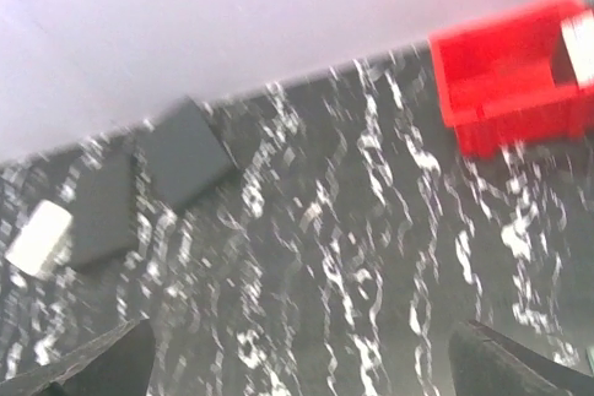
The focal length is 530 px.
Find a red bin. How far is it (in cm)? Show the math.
Pixel: (529, 68)
Edge pixels: (511, 14), (549, 137)
Size in the image = √((549 - 511)² + (137 - 14)²) = 129 px
Actual size ≈ 13.4 cm
Distance = focal length · actual size / size in the image = 530 · 13.4 / 129 = 55.1 cm
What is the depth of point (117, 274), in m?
0.712
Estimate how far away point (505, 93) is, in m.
0.594
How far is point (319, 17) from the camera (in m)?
0.646
